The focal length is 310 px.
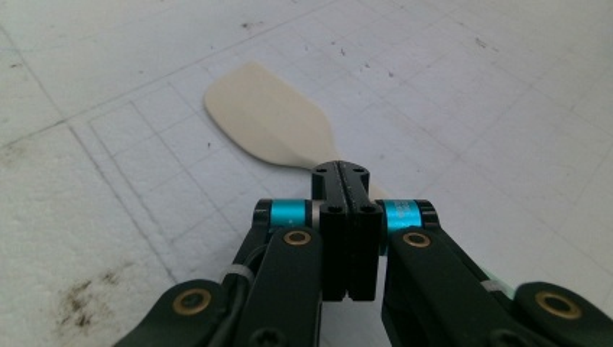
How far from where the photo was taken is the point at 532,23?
0.218 meters

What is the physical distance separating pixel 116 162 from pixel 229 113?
0.051m

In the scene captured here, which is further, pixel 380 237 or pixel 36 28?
pixel 36 28

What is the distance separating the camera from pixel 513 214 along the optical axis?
13.0cm

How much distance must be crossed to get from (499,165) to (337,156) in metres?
0.076

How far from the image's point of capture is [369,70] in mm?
173

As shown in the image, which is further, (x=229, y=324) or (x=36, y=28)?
(x=36, y=28)

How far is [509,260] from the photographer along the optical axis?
118 millimetres

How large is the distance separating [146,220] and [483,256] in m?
0.126

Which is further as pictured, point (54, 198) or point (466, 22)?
point (466, 22)

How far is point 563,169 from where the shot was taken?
5.77 inches

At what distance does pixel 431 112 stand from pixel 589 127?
0.086 metres

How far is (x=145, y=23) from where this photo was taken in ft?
0.577

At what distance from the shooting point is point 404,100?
0.162 meters

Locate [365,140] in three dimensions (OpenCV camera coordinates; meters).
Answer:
(0.027, -0.015, 0.144)

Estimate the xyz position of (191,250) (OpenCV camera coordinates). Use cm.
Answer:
(-4.0, 2.7, 10.9)

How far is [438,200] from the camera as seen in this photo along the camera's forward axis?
0.130 metres

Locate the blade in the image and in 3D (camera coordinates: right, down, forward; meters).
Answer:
(266, 122), at (-0.018, -0.024, 0.145)
